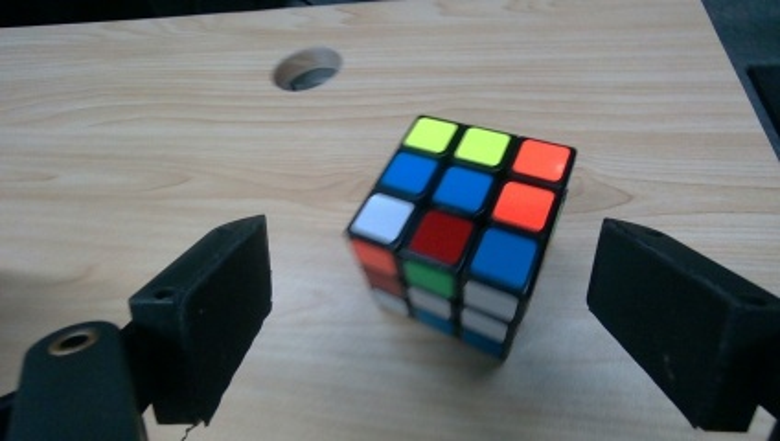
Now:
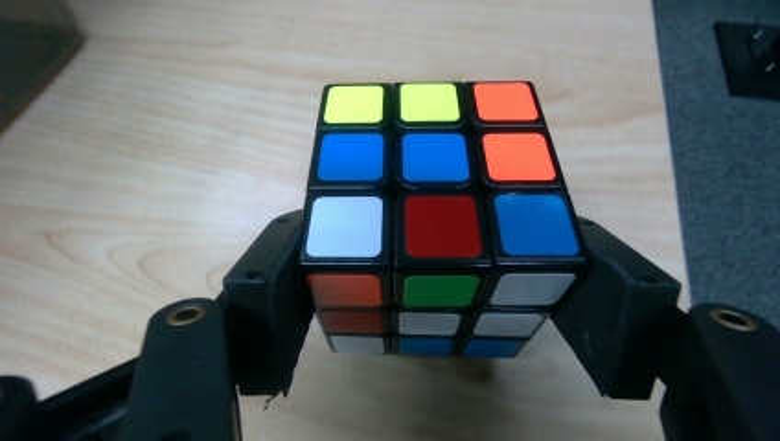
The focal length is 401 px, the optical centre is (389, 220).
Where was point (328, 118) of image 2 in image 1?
moved
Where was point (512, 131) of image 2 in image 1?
moved
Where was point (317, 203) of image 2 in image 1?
moved
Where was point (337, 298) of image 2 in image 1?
on the gripper
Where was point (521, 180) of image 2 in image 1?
moved
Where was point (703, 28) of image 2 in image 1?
[735, 73]
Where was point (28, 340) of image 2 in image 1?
out of view
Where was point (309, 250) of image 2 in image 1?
moved
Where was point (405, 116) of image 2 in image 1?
moved
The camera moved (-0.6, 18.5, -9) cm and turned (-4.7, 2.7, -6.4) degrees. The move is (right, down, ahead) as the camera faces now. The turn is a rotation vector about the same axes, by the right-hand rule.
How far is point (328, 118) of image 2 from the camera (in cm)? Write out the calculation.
Match in image 1: it moved, so can't triangulate
Depth by eye ≈ 8.6 cm
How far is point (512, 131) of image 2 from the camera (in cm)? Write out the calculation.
Match in image 1: it moved, so can't triangulate
Depth by eye ≈ 8.3 cm
